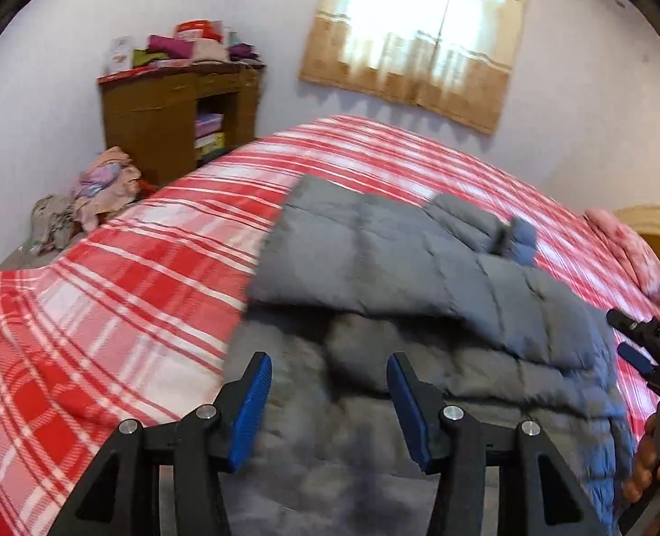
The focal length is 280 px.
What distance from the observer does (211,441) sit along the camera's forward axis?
0.061 metres

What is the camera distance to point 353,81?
1752 millimetres

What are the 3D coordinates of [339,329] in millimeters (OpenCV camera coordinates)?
(6, 38, 168)

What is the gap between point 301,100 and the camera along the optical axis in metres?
1.987

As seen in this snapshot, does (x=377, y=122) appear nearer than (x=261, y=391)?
No

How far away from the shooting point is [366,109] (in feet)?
6.308

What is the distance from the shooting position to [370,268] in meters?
0.193

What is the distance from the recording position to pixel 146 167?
128.9cm

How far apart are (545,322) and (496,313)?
0.237 feet

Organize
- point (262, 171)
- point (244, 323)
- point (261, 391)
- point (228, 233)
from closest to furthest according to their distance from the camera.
point (261, 391), point (244, 323), point (228, 233), point (262, 171)

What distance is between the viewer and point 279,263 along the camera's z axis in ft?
0.624

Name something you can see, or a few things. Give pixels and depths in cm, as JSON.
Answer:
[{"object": "sleeve", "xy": [478, 228], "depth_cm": 35.2}, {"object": "brown wooden cabinet", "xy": [177, 111], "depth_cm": 120.6}, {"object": "grey quilted puffer jacket", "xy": [415, 300], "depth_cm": 17.7}]

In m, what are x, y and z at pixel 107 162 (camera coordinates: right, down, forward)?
(-1.227, -0.610, 1.078)

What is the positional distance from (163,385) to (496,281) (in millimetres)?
284

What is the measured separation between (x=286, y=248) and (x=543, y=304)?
248mm

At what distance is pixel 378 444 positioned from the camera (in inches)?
5.43

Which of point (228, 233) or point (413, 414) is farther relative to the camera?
point (228, 233)

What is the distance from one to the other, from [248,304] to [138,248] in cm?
16.9
